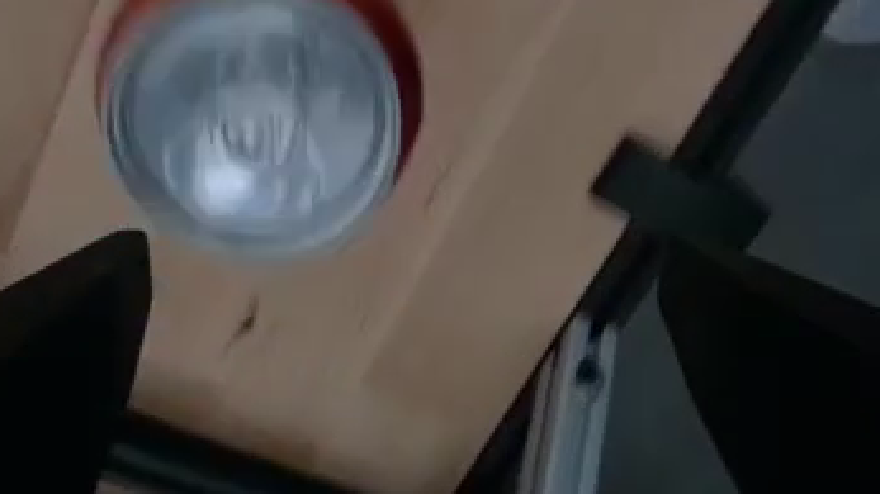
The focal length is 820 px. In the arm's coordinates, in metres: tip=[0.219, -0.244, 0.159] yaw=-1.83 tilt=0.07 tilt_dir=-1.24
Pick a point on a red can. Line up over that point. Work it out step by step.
Red can: at (257, 125)
Going straight down, the gripper lands at: (379, 163)
Offset right in the picture ≈ -0.022 m
Offset up in the picture ≈ 0.009 m
Picture right, in the arm's axes = (cos(yaw), sin(yaw)) = (cos(-1.83), sin(-1.83)) = (-0.256, -0.967)
Picture up, in the arm's axes = (-sin(yaw), cos(yaw)) = (0.967, -0.256)
Move = offset right · picture right + offset up · picture up = -0.022 · (-0.256, -0.967) + 0.009 · (0.967, -0.256) = (0.014, 0.019) m
Goal = tip + move = (0.219, -0.244) + (0.014, 0.019) = (0.233, -0.225) m
Length of the move = √(0.014² + 0.019²) = 0.024 m
Lined up to begin with (within 0.02 m)? 0.024 ≥ 0.02, so no
